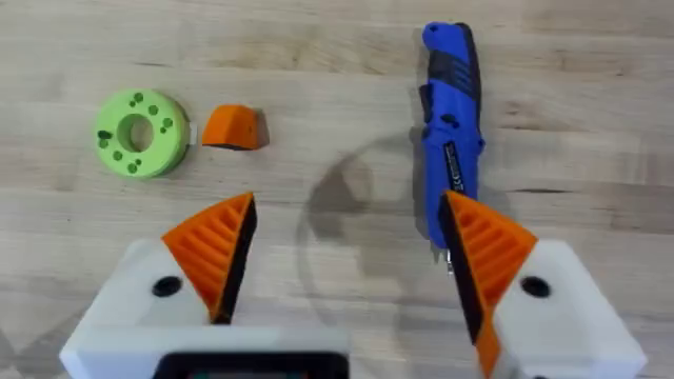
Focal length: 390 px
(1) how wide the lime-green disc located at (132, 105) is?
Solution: Approximately 90 millimetres.
